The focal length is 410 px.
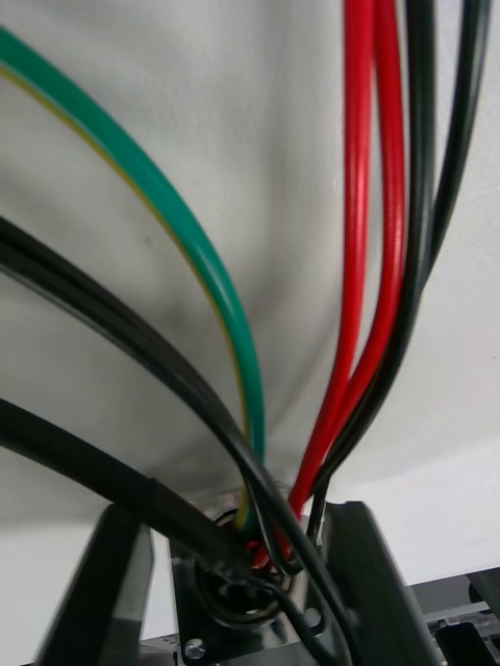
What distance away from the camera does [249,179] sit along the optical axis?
3.09 inches
